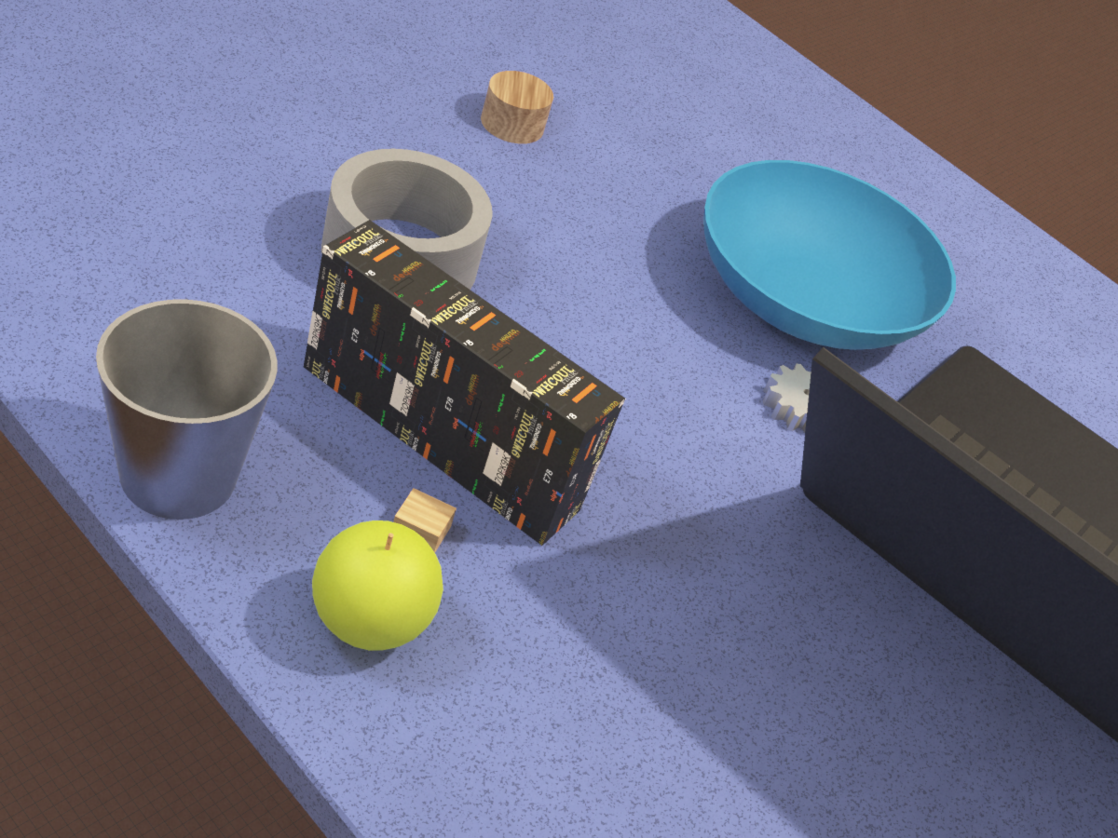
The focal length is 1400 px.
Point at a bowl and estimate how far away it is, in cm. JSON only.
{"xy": [826, 255], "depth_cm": 100.8}
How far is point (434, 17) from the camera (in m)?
1.11
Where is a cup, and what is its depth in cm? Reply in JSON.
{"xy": [183, 382], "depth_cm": 72.7}
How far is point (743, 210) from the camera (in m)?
0.99
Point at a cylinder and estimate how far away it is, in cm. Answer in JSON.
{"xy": [516, 107], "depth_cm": 99.5}
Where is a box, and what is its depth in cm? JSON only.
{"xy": [458, 380], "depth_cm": 73.3}
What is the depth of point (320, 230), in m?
0.90
